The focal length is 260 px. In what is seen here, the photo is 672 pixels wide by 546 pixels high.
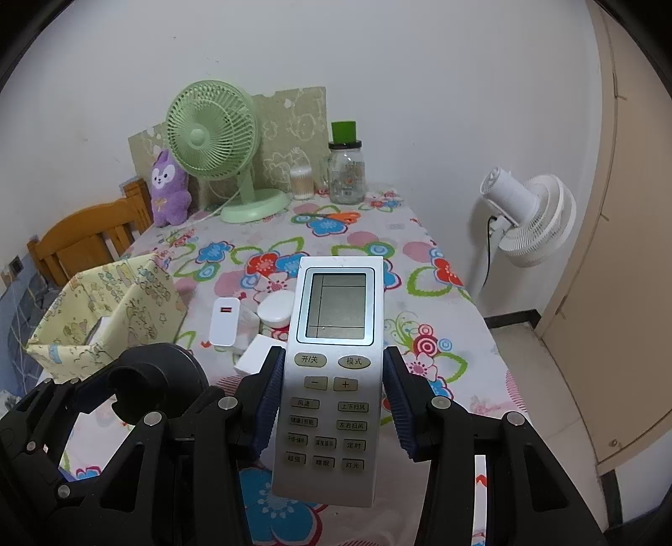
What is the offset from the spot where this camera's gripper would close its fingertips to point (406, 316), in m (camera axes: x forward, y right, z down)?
(0.162, 0.083, -0.003)

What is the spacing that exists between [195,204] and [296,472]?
77.0 cm

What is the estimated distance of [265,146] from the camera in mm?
589

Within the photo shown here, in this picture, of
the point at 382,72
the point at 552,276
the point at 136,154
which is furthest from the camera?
the point at 552,276

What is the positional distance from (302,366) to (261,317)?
0.188m

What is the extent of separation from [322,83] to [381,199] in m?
0.338

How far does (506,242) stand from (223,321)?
70.1 centimetres

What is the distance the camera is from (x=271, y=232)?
48.0 cm

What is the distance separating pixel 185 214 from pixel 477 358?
70.4 centimetres

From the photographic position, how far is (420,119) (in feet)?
1.812

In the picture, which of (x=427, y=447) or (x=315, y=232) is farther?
(x=315, y=232)

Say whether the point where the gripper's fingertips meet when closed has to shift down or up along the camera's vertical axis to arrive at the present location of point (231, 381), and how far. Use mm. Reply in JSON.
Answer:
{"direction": "down", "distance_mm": 58}

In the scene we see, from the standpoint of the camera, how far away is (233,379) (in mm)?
238

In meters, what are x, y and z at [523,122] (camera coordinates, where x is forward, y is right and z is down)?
(0.515, 0.591, -0.514)

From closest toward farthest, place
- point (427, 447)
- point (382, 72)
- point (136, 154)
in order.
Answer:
point (427, 447)
point (382, 72)
point (136, 154)

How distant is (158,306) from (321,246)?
0.266 m

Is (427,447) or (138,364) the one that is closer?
(427,447)

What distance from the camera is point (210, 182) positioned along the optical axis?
630 millimetres

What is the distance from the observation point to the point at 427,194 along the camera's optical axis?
0.689 meters

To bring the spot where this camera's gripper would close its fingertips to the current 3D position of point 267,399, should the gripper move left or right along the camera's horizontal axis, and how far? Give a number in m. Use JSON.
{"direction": "left", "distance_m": 0.025}

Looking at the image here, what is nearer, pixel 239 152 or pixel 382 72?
pixel 239 152

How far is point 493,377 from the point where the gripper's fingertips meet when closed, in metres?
0.189

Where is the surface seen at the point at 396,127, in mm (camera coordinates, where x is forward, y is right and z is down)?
(569, 164, -418)

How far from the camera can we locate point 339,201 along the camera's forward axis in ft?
1.826

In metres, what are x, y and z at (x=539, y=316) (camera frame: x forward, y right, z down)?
(1.044, 1.085, 0.149)

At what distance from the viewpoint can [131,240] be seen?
26.97 inches

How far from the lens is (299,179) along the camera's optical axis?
579 millimetres
